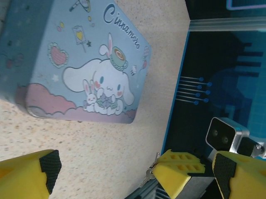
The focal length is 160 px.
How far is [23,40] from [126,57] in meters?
0.112

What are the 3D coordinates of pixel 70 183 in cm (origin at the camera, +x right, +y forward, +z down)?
(-10.3, 26.6, 14.1)

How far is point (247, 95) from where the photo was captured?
650 millimetres

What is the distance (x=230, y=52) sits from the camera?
0.704 metres

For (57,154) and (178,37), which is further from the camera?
(178,37)

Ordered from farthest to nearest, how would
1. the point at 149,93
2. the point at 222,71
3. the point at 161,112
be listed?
the point at 222,71 → the point at 161,112 → the point at 149,93

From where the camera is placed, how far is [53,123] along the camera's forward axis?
218 millimetres

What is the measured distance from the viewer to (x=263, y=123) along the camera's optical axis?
0.612 metres

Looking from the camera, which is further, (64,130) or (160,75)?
(160,75)

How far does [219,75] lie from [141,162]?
0.507 metres

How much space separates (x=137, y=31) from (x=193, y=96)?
23.66 inches

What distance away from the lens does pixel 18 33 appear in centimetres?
13.4

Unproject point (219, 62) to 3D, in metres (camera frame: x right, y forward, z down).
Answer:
(0.389, 0.717, -0.163)

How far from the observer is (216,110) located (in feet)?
2.282

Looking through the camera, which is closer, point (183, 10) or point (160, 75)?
point (160, 75)

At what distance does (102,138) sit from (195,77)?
59.1 cm

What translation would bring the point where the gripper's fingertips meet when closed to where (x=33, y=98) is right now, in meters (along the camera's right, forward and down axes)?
(-0.073, 0.022, -0.035)

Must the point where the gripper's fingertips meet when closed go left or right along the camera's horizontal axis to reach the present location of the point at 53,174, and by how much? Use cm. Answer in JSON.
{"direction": "left", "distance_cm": 4.5}

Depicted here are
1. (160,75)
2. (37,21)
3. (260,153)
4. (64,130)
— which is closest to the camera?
(37,21)

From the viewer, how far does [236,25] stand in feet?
2.258

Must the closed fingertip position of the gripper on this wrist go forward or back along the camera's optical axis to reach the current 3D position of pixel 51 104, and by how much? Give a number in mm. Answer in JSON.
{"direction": "forward", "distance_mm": 35}

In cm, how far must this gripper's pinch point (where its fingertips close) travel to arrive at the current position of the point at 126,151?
34.0

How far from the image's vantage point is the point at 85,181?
29.8 centimetres

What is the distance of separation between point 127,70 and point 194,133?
611mm

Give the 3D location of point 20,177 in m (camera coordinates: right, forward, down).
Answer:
(-0.045, 0.065, 0.032)

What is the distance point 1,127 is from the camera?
16.6 centimetres

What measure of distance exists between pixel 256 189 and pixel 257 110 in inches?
28.25
